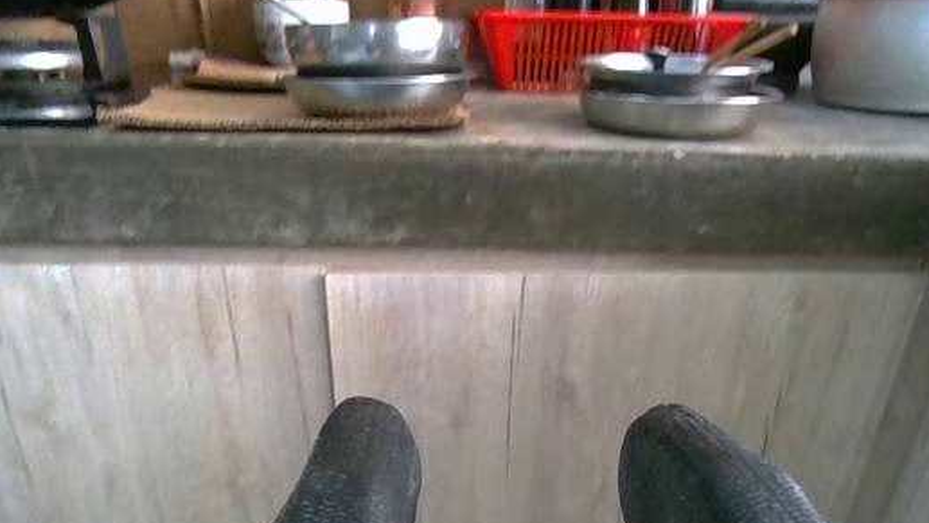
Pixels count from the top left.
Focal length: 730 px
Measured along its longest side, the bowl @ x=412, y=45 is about 137 millimeters.
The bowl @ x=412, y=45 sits 547 millimeters from the camera.
